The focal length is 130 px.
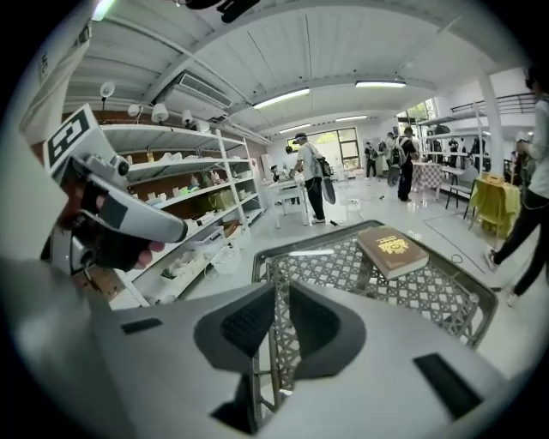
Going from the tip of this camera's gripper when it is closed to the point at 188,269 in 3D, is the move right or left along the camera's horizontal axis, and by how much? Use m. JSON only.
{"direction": "left", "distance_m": 0.961}

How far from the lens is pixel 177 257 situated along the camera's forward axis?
1.41 metres

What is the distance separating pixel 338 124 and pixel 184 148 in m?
5.69

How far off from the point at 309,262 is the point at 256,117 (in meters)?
4.40

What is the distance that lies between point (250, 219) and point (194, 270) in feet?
5.08

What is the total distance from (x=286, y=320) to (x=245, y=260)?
149.8 cm

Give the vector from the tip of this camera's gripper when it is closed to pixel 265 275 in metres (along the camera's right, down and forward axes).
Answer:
(-0.041, 0.149, 0.326)

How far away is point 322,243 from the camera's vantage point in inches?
20.94

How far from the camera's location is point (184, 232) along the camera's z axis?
117mm

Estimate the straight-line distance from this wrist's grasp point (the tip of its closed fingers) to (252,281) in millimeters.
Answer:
346

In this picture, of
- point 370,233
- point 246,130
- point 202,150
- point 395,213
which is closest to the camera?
point 370,233

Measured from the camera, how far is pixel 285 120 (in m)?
3.89

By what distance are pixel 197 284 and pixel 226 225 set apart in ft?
3.77

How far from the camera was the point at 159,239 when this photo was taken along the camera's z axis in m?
0.09

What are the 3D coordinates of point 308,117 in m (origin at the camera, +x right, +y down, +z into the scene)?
(0.991, -3.440, 3.695)

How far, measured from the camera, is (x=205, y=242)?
1.39m

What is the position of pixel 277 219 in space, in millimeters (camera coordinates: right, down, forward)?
(-29, 31, 2338)

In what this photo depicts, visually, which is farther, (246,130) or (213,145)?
(246,130)

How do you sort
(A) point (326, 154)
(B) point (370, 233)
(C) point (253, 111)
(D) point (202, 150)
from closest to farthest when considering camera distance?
(B) point (370, 233) < (D) point (202, 150) < (C) point (253, 111) < (A) point (326, 154)

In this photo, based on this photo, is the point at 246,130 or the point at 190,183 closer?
the point at 190,183

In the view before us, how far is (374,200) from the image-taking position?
8.213 feet

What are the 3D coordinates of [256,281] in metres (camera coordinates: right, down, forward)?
(-0.077, 0.212, 0.404)

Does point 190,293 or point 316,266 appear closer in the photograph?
point 316,266

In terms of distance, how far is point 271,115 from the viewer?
3445 millimetres

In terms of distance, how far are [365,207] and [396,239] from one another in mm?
2345

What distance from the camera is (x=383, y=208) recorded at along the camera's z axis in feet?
6.72

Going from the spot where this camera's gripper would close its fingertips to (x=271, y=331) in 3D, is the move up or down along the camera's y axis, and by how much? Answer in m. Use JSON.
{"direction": "down", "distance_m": 0.213}
